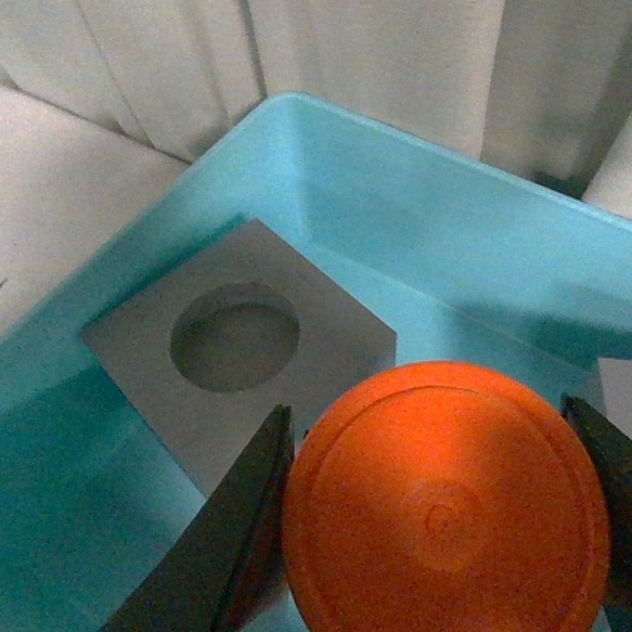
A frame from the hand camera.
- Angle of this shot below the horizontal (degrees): 58
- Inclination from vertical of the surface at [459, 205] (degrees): 2
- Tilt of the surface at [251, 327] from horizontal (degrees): 7
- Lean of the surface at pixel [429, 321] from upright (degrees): 89
